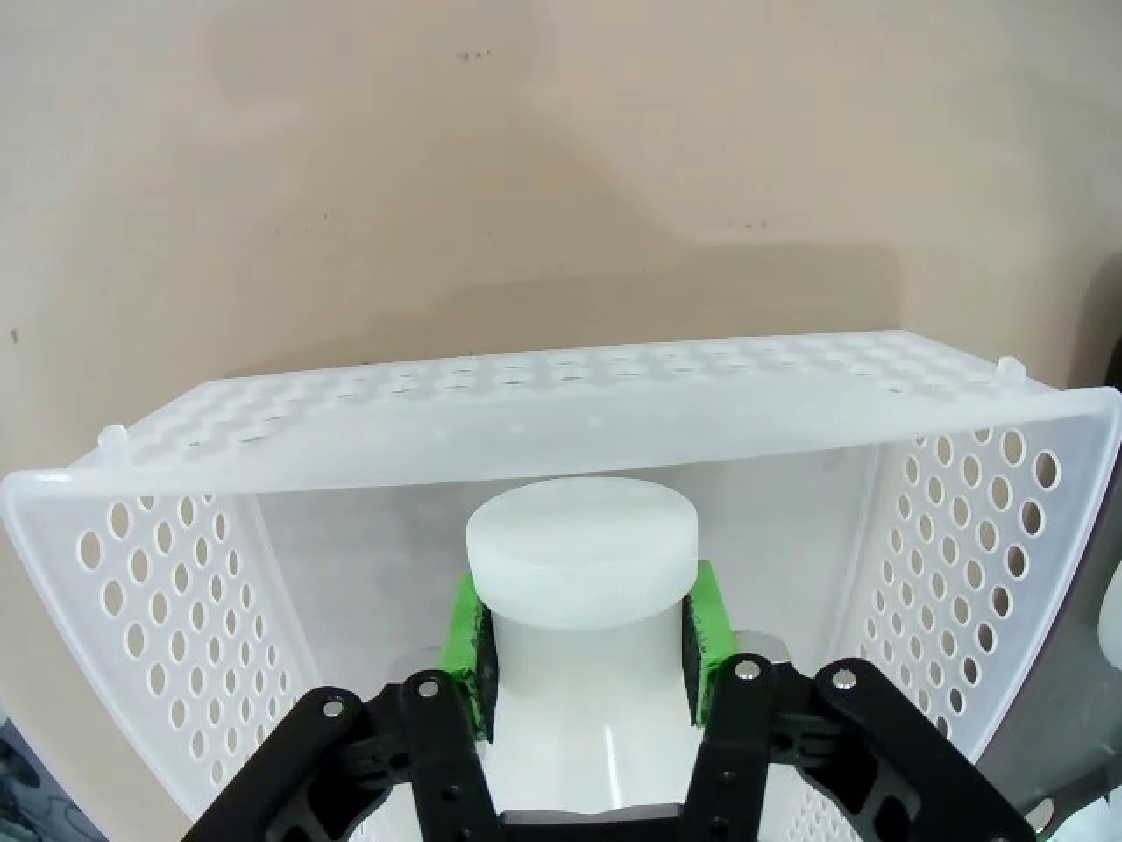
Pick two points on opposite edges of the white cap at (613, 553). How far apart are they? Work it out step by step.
Actual size ≈ 4.7 cm
Opposite edges: (468, 553), (696, 553)
Size in pixels = 696 − 468 = 228 px
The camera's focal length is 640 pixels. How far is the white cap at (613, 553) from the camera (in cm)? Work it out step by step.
Distance from the camera = focal length × actual size ÷ size in pixels = 640 × 4.7 ÷ 228 = 13.2 cm
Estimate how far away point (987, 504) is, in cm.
12.7
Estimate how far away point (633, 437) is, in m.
0.086
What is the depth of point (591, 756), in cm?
13.1
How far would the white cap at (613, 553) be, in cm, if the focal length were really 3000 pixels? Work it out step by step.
Distance from the camera = focal length × actual size ÷ size in pixels = 3000 × 4.7 ÷ 228 = 61.8 cm
